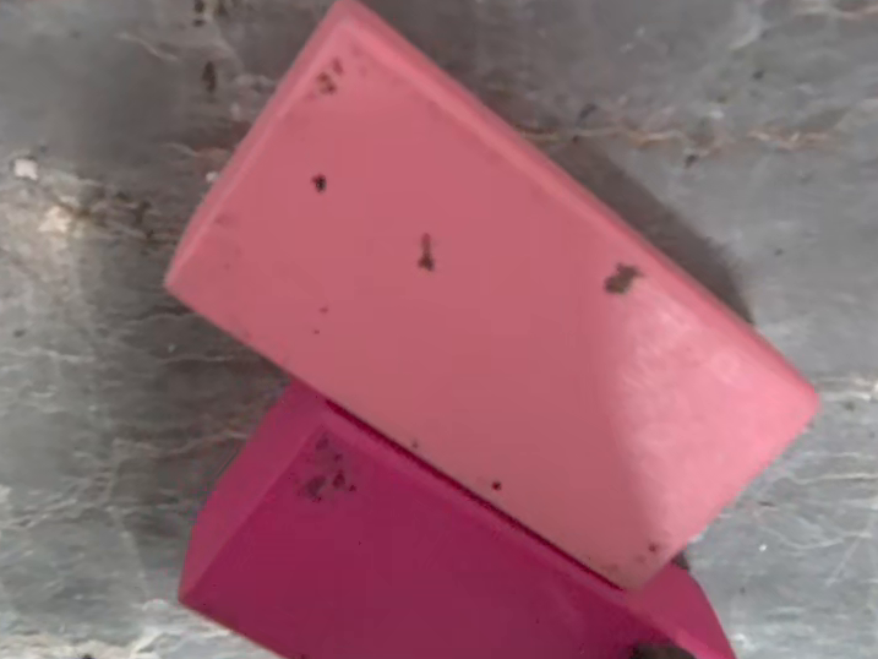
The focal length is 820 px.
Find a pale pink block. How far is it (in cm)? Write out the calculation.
Location: (393, 246)
Endpoints: (249, 133), (713, 516)
Apparent size = √((713 - 249)² + (516 - 133)²) = 602 px
True size ≈ 5.9 cm
Depth = focal length · true size / apparent size = 820 · 5.9 / 602 = 8.0 cm
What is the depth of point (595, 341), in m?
0.077
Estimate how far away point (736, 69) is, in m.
0.085
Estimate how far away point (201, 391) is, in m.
0.095
